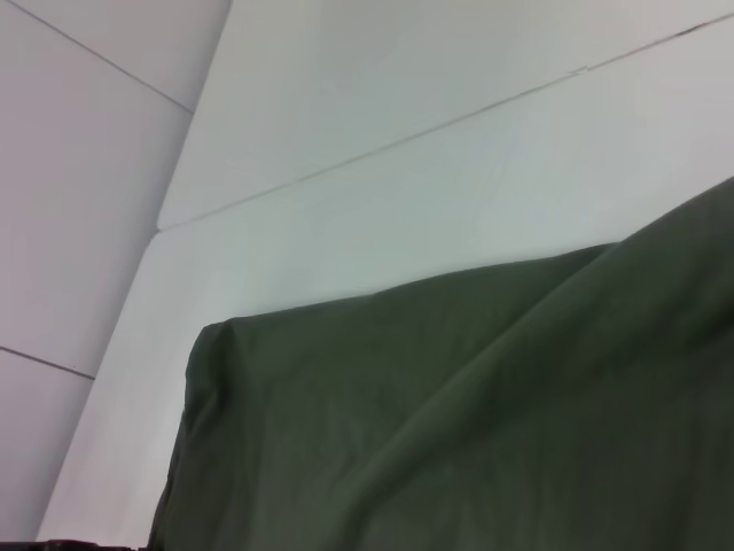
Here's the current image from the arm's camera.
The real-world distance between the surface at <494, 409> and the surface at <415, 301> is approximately four inches.
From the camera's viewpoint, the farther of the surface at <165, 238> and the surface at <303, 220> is the surface at <165, 238>.
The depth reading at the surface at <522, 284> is fifteen inches.
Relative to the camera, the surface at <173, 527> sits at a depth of twenty-two inches.
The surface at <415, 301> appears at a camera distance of eighteen inches.
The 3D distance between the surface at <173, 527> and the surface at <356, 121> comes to fifteen inches.
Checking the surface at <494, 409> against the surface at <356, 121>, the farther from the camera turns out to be the surface at <356, 121>.
